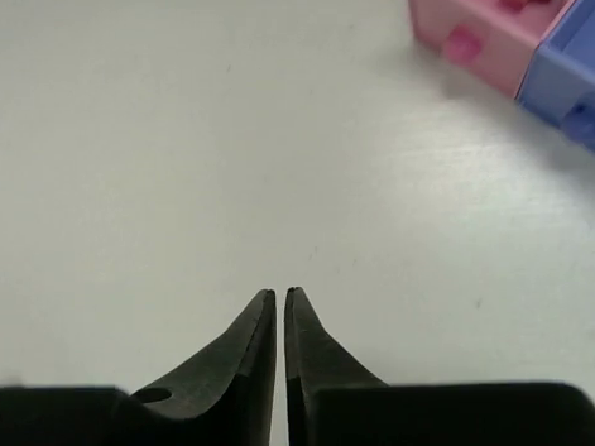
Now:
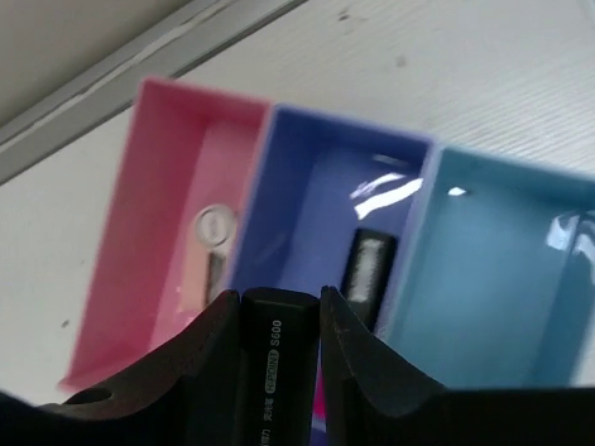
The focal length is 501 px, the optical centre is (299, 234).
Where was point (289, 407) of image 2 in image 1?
moved
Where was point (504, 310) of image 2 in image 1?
out of view
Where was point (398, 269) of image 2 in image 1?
out of view
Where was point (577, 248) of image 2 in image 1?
out of view
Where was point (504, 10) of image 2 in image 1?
out of view
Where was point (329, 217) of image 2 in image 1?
out of view
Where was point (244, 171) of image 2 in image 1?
out of view
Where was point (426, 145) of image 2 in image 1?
out of view
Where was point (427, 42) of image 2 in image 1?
out of view
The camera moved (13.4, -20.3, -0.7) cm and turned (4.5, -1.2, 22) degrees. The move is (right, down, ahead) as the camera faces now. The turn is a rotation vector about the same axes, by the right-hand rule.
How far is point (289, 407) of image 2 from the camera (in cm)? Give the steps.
In image 1: it moved, so can't triangulate
Estimated depth ~ 13.7 cm
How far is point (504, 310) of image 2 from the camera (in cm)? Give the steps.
In image 1: out of view, so can't triangulate
Estimated depth ~ 25.4 cm
